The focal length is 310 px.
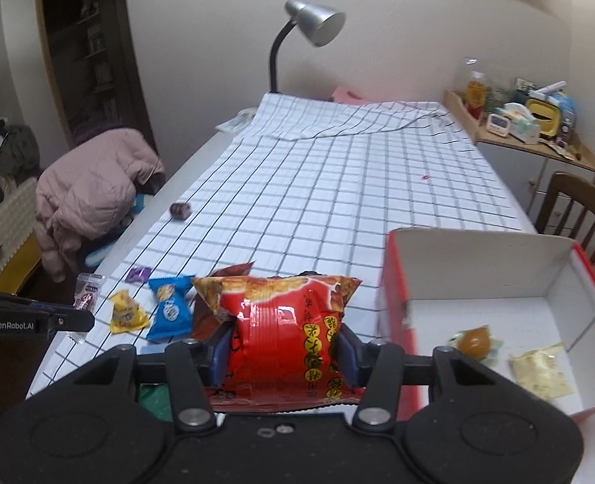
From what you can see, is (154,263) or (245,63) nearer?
(154,263)

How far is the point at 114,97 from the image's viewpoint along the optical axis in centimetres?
252.4

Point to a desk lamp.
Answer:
(313, 19)

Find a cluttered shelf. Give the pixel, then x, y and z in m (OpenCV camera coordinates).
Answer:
[530, 118], at (0.763, -0.415, 0.720)

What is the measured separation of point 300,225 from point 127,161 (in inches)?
34.63

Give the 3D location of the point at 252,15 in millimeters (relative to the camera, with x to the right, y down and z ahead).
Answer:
(-159, -851, 902)

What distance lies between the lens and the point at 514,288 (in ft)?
1.11

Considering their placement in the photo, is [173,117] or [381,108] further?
[173,117]

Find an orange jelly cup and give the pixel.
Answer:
(475, 339)

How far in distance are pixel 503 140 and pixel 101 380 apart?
1.06 metres

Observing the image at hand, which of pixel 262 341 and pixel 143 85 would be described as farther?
pixel 143 85

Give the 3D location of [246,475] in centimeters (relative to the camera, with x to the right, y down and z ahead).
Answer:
(-0.8, 3.9, 3.9)

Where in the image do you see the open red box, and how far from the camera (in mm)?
[481,265], 323 mm

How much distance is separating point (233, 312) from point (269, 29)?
1.16 m

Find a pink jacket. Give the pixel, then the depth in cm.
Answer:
(91, 196), 86.0 cm

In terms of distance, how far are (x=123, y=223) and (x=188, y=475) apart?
1.18 meters

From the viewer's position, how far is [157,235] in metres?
0.50

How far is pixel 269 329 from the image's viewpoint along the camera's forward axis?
0.12 metres

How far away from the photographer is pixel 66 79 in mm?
2204

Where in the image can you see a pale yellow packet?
(542, 372)

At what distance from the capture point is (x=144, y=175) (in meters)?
1.06

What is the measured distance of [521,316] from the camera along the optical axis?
1.070ft

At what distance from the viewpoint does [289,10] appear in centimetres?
71.9
